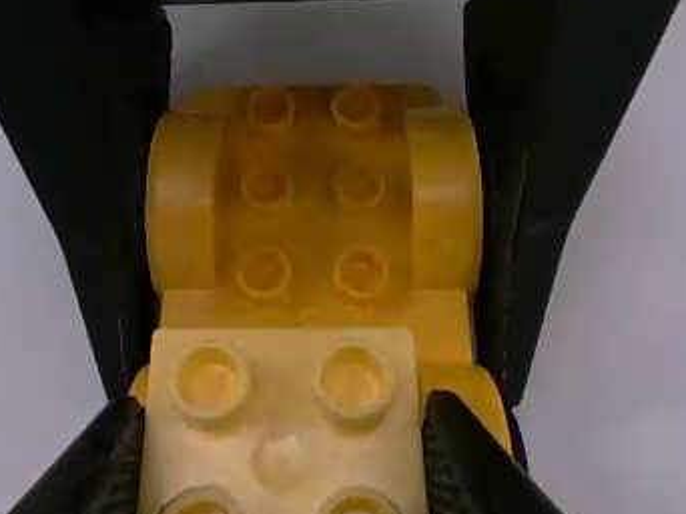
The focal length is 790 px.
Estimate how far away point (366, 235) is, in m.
0.125
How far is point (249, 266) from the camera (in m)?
0.125
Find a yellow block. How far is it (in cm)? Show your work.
Pixel: (281, 512)
Opposite edges: (143, 475), (422, 475)
Span in the image = 422 - 143 = 279 px
True span: about 3.1 cm
Depth = focal length * true span / span in the image = 790 * 3.1 / 279 = 8.8 cm
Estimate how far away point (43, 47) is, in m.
0.109
